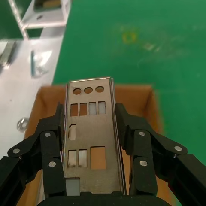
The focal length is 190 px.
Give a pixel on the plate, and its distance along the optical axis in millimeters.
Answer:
[90,141], 147 millimeters

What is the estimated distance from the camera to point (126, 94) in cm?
30.5

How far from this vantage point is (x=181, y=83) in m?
0.370

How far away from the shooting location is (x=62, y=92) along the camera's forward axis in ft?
1.003

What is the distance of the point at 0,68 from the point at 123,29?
0.408 m

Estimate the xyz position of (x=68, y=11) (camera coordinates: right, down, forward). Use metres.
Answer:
(-0.107, -0.288, 0.576)

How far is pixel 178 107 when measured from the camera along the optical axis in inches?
13.41

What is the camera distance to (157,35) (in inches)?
17.94

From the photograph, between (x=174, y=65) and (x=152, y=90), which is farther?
(x=174, y=65)

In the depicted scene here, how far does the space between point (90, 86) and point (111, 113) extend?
3.8cm

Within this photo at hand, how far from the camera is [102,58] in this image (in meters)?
0.420

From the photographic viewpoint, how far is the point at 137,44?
1.444ft

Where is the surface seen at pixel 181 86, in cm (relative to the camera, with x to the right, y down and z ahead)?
(14.3, -3.0, 36.7)

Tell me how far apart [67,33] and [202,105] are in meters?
0.348

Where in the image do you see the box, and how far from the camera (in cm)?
(45, 100), 31.3 cm

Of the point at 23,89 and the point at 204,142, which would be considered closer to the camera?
the point at 204,142

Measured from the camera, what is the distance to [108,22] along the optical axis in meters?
0.499

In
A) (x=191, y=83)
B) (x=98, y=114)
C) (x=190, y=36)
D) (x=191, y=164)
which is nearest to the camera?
(x=191, y=164)
